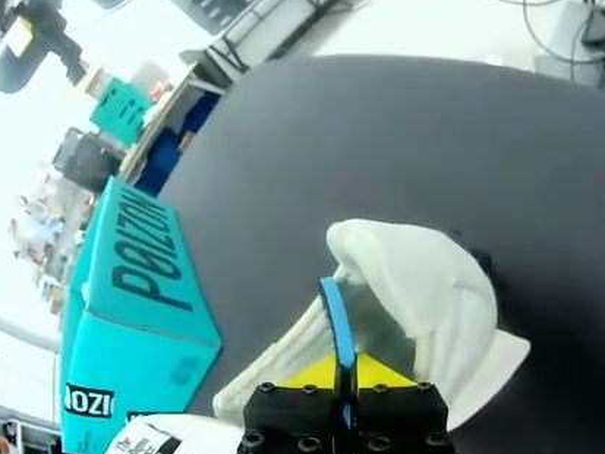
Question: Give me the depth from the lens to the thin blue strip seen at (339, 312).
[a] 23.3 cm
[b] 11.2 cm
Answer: [b] 11.2 cm

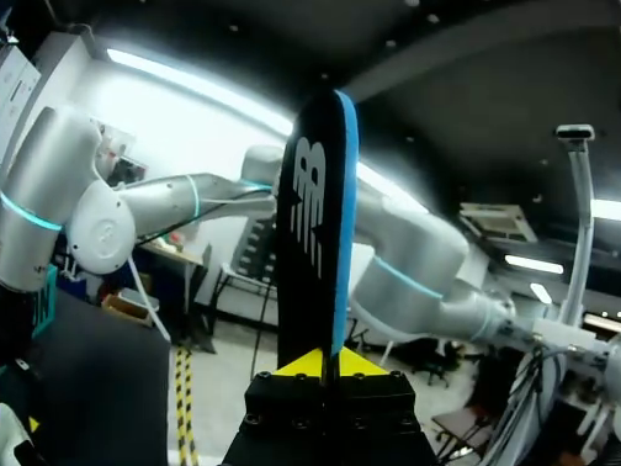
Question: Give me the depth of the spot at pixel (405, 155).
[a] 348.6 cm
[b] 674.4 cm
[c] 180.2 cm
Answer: [a] 348.6 cm

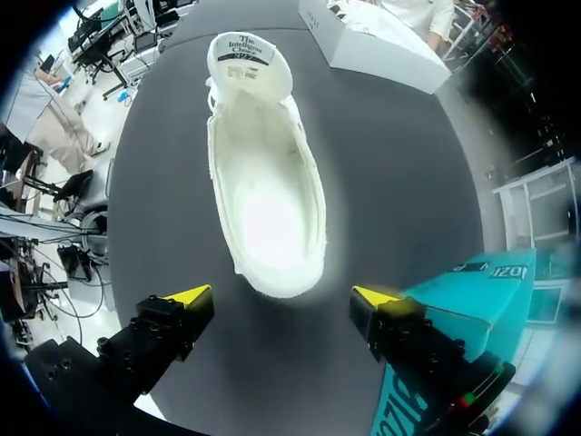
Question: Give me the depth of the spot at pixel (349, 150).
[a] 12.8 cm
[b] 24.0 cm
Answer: [b] 24.0 cm

